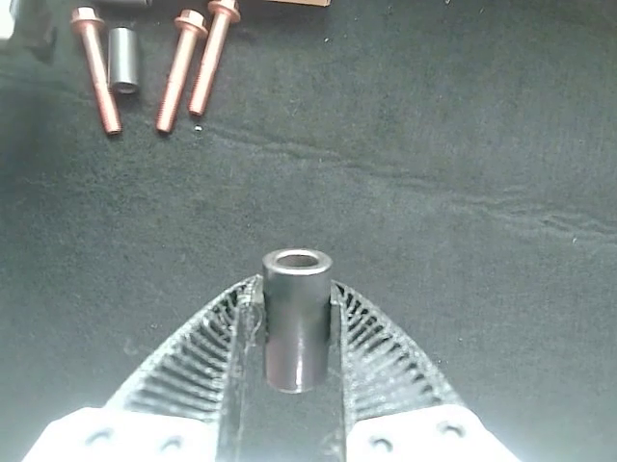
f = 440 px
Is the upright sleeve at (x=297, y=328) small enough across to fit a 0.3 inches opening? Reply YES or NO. NO.
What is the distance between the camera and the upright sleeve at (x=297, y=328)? 12.2 centimetres.
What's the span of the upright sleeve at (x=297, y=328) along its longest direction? 4.2 centimetres.
